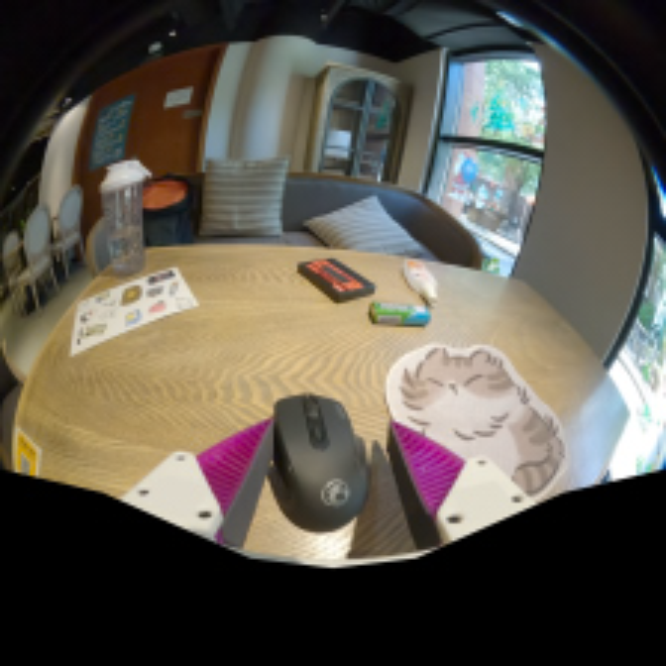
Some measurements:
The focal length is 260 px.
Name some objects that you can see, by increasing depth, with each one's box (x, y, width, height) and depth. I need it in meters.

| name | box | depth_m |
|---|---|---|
| cat-shaped mouse pad | [387, 345, 184, 157] | 0.262 |
| green cylindrical package | [369, 300, 62, 27] | 0.353 |
| black and red box | [297, 259, 78, 44] | 0.410 |
| white tube | [404, 259, 33, 47] | 0.450 |
| black trash bin | [143, 175, 50, 72] | 0.882 |
| striped pillow | [199, 158, 89, 77] | 1.081 |
| striped pillow | [303, 196, 119, 60] | 1.178 |

